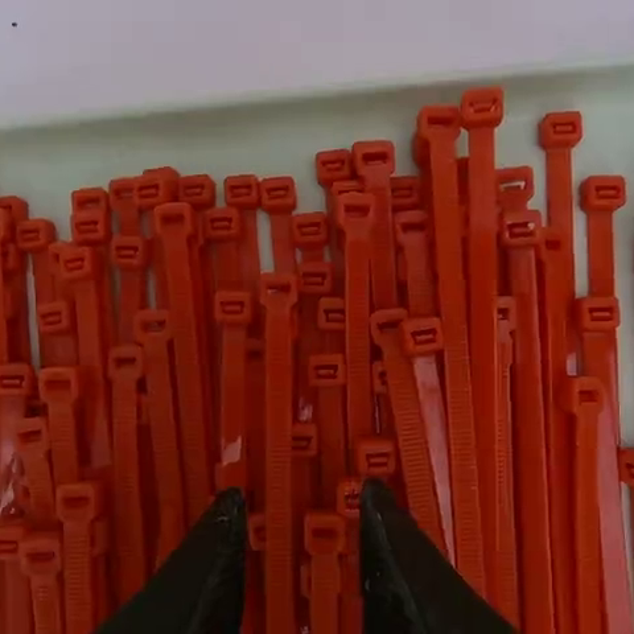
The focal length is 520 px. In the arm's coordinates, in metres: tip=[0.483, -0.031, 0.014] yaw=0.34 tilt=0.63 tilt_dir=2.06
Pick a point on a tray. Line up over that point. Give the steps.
Tray: at (200, 132)
Spot straight below the gripper: (317, 485)
Offset right in the image ≈ -0.030 m
Offset up in the image ≈ 0.091 m
Image right, in the arm's axes = (cos(yaw), sin(yaw)) = (cos(0.34), sin(0.34)) = (0.943, 0.333)
Image up, in the arm's axes = (-sin(yaw), cos(yaw)) = (-0.333, 0.943)
Move = offset right × image right + offset up × image up = -0.030 × (0.943, 0.333) + 0.091 × (-0.333, 0.943) = (-0.059, 0.076) m
Goal = tip + move = (0.483, -0.031) + (-0.059, 0.076) = (0.424, 0.045) m
Length of the move = √((-0.059)² + 0.076²) = 0.096 m
Lined up already (within 0.02 m)? 0.096 ≥ 0.02, so no
